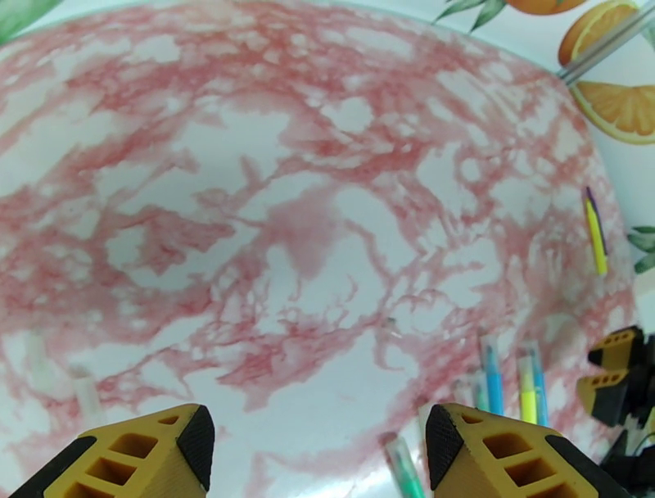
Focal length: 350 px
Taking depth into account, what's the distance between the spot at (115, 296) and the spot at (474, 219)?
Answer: 30.5 cm.
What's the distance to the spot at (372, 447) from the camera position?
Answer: 22.1 cm.
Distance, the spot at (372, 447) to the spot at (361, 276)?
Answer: 12.8 cm.
